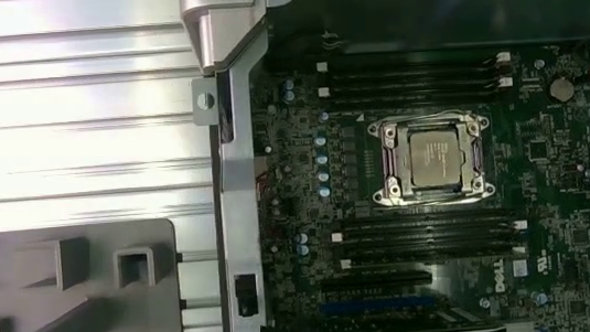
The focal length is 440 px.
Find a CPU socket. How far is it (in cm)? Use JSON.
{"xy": [432, 152], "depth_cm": 35.4}
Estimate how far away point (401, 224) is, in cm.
35.7
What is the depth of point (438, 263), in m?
0.357
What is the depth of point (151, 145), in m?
0.375
